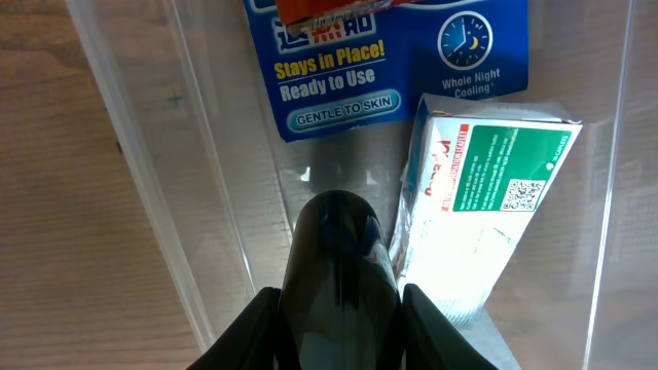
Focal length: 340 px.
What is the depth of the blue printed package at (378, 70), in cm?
12.7
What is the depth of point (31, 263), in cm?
18.9
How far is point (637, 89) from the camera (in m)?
0.160
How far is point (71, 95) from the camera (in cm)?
15.9
